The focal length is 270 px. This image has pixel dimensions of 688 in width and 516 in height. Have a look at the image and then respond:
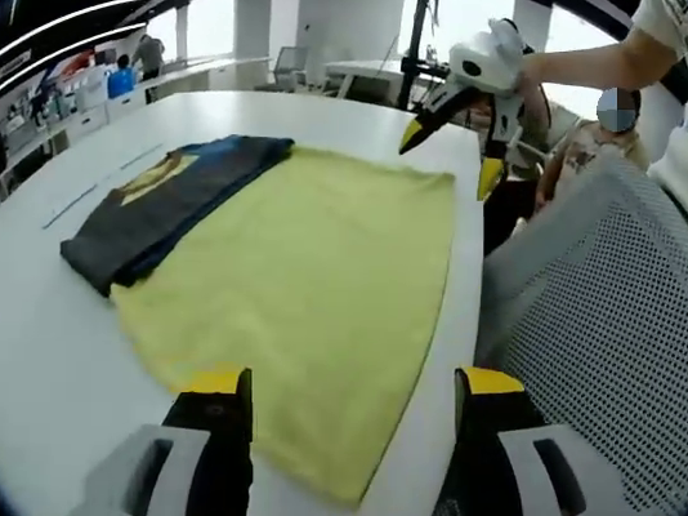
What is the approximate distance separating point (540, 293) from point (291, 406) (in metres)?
0.190

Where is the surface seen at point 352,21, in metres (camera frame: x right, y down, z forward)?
(0.106, -3.853, 3.213)

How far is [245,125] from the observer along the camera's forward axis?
0.480 meters

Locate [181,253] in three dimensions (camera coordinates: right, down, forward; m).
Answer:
(-0.148, -0.004, 0.217)

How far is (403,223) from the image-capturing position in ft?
0.892

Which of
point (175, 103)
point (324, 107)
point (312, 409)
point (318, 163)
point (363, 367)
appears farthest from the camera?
point (175, 103)

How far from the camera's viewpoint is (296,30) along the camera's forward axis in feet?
10.952

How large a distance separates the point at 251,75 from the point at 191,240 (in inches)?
142.21

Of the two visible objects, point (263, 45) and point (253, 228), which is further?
point (263, 45)

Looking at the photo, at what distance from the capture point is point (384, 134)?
47.0 cm

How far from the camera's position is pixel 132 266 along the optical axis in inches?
7.48

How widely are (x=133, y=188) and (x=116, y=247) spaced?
14.0 centimetres

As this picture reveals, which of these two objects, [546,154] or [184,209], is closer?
[184,209]

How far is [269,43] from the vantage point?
2963mm

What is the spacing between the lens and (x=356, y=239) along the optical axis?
249 mm

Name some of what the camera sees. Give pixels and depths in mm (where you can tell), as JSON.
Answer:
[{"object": "dark shirt", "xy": [178, 200], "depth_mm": 271}, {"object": "white table", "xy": [30, 361]}, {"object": "yellow cloth", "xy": [313, 297], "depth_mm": 199}]

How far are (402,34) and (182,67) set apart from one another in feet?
11.542

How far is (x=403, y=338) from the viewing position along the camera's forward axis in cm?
17.9
